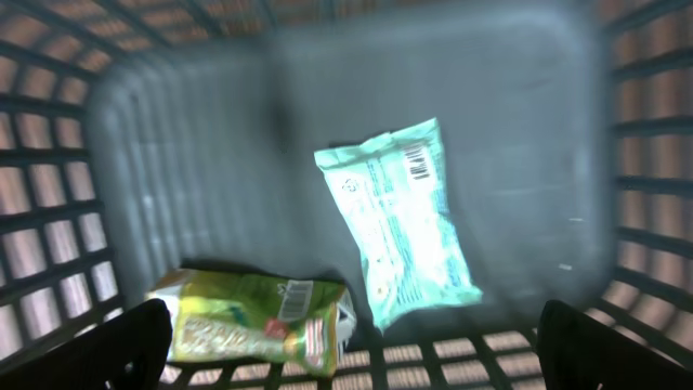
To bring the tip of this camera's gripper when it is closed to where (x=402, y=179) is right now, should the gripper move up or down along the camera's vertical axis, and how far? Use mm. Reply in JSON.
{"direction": "up", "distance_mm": 45}

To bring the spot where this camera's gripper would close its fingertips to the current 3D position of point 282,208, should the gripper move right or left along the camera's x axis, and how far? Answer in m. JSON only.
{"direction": "left", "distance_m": 0.047}

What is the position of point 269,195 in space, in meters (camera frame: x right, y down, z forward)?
(-0.058, -0.001, 0.257)

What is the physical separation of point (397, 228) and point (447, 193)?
4.5 centimetres

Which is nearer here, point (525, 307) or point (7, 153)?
point (7, 153)

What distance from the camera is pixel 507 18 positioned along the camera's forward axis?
9.41 inches

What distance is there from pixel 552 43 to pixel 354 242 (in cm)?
19.5

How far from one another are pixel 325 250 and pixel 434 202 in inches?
3.39

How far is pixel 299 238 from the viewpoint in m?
0.259

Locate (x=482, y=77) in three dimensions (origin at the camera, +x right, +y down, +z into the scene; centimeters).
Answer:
(9.3, -8.3, 24.3)

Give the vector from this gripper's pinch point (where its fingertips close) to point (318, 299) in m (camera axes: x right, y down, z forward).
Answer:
(-0.019, 0.037, 0.147)

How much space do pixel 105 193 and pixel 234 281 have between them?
11.6 centimetres

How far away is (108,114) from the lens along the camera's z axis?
0.253m

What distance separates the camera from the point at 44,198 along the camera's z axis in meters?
0.226

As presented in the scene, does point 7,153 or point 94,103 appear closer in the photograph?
point 7,153

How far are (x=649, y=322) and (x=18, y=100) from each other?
16.12 inches

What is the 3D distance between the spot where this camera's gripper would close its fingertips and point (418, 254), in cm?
15.7

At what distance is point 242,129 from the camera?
0.829ft

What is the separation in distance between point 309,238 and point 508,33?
0.200m

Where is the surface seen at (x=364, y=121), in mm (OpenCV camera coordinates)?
(11, -53, 250)

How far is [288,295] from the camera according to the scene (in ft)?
0.810

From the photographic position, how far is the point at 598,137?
24.0 centimetres

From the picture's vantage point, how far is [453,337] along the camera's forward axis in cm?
25.2

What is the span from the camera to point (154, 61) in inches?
9.36
